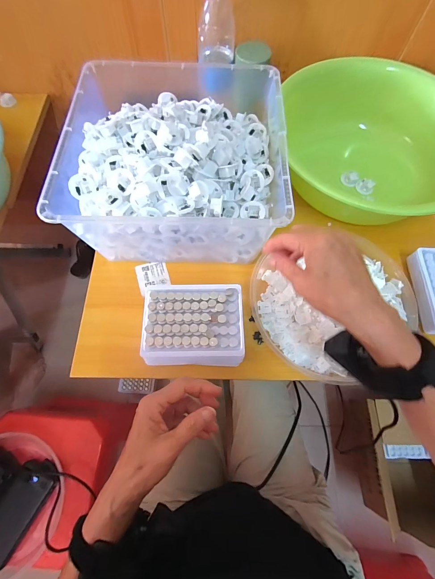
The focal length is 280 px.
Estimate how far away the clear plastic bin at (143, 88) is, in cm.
44.0
